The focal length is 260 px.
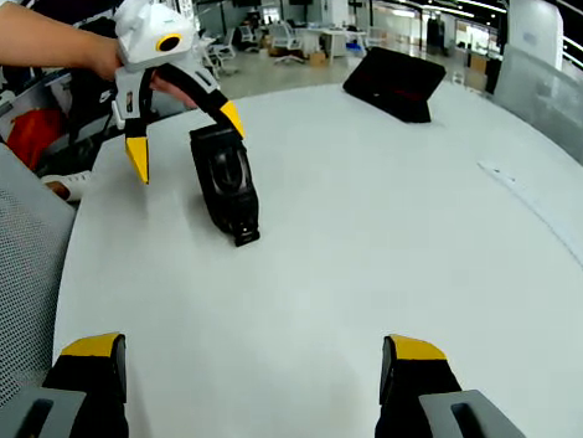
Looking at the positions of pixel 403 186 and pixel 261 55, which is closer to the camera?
pixel 403 186

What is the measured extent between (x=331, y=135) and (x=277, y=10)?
229.35 inches

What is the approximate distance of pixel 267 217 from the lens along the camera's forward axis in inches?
10.06

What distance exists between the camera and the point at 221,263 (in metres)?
0.21

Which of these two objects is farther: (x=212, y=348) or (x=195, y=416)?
(x=212, y=348)

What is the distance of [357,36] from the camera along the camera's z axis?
3848mm

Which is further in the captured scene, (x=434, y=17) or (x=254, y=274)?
(x=434, y=17)

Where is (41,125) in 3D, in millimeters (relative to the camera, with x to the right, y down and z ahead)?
(-1011, -380, 657)

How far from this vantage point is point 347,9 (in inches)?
157.69

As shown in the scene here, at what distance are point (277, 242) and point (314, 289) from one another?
58 mm

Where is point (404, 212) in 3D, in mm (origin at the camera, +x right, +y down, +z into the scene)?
(119, -5, 257)

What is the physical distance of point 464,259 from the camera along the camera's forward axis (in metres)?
0.21

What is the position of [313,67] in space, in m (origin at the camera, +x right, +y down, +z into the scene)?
(0.411, -2.358, 3.641)

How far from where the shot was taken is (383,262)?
21.4cm

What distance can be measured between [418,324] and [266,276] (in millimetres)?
127

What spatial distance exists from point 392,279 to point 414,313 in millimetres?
35

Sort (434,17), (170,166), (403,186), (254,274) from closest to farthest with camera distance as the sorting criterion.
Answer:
(254,274), (403,186), (170,166), (434,17)

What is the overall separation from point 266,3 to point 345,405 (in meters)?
6.18

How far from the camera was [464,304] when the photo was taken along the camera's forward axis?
0.18 meters

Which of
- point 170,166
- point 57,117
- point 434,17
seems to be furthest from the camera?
point 434,17

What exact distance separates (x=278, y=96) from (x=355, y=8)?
18.331ft

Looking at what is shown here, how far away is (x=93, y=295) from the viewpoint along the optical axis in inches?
7.18

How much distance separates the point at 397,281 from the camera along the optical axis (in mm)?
200
